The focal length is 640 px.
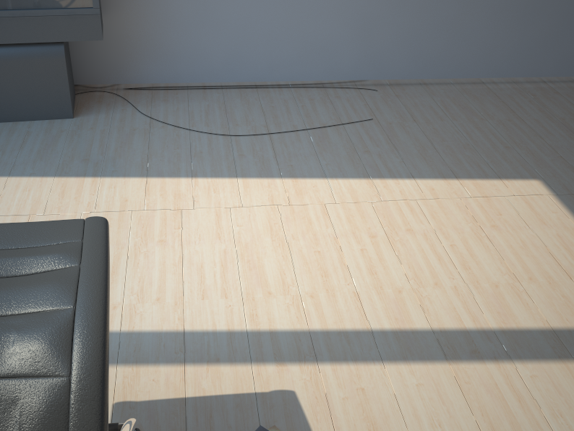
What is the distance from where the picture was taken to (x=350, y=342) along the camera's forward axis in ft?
8.37

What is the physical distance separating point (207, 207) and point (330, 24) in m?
1.91

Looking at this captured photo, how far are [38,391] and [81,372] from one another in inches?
4.0

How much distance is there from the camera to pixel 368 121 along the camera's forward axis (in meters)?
4.27

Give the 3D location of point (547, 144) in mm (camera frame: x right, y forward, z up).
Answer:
(1643, 4102, 446)

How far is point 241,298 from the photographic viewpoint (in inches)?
108

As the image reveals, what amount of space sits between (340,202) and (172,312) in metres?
1.18

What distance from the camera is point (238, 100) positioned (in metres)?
4.46

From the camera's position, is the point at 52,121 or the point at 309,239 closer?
the point at 309,239

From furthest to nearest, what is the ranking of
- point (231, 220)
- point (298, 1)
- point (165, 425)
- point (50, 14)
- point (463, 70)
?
point (463, 70)
point (298, 1)
point (50, 14)
point (231, 220)
point (165, 425)

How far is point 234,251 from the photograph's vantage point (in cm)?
301

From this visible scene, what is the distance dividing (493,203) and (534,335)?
1003 millimetres

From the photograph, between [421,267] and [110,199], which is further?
[110,199]

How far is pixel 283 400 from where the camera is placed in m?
2.29

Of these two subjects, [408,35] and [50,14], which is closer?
[50,14]

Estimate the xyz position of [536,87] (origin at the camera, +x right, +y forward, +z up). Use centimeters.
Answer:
(189, 492, 98)

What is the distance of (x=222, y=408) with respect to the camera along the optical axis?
2246 millimetres

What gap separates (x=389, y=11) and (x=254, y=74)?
1.05m

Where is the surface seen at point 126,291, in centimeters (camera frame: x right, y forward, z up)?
(-69, 273, -33)

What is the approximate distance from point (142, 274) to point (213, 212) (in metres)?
0.59

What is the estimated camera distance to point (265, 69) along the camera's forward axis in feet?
15.1

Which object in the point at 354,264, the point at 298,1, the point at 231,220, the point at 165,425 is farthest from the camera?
the point at 298,1

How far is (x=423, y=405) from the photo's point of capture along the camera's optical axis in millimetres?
2311
